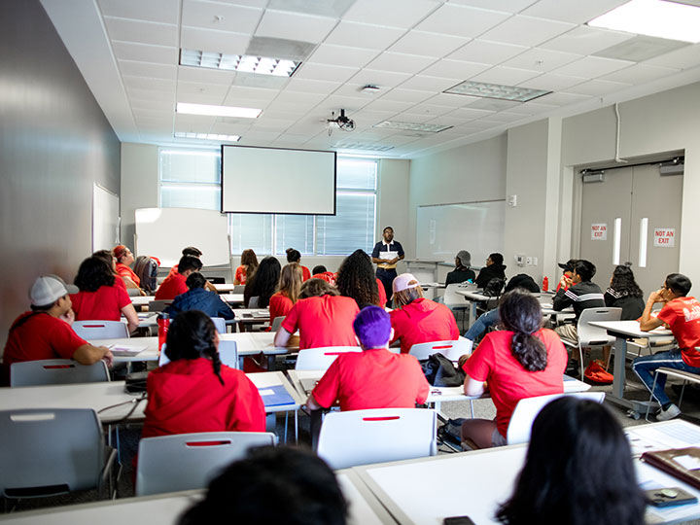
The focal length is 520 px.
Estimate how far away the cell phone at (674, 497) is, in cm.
156.4
